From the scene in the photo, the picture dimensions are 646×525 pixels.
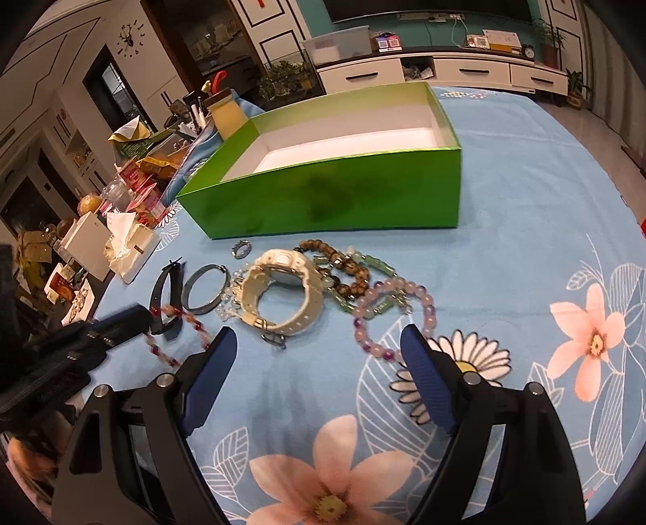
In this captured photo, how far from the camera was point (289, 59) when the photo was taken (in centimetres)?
154.8

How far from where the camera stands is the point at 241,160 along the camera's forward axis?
0.334 m

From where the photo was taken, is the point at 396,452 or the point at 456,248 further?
the point at 456,248

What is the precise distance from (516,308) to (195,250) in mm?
335

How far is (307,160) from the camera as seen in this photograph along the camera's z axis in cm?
32.6

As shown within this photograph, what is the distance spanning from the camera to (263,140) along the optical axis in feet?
1.226

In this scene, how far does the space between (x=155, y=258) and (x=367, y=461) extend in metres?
0.368

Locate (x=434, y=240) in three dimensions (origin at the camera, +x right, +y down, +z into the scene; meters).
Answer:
(0.092, -0.018, 0.183)

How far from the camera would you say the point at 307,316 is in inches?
6.34

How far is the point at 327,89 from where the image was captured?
1511mm

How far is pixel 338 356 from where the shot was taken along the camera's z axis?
15.4 cm

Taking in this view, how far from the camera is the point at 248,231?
10.09 inches

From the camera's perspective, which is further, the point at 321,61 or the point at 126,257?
the point at 321,61

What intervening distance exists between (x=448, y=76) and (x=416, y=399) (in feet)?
6.352

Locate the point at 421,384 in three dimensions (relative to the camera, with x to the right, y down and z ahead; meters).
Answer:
(0.041, 0.049, 0.086)

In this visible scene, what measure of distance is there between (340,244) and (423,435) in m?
0.159

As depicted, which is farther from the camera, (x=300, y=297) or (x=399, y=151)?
(x=300, y=297)
